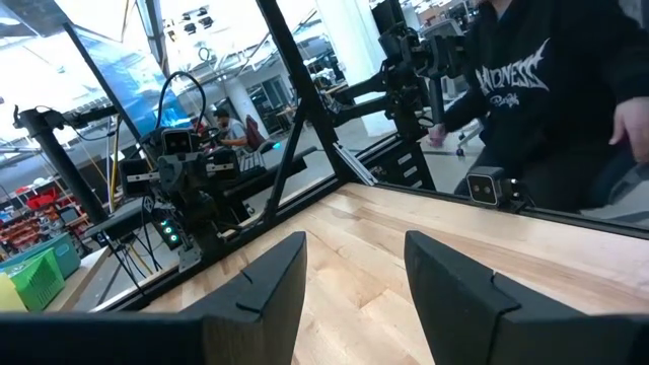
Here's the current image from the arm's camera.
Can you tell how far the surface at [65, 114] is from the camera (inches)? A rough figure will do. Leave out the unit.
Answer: 39
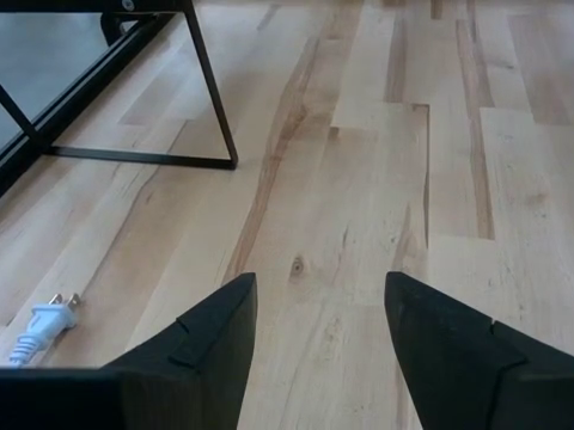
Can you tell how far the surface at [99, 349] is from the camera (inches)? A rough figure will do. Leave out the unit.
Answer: 9
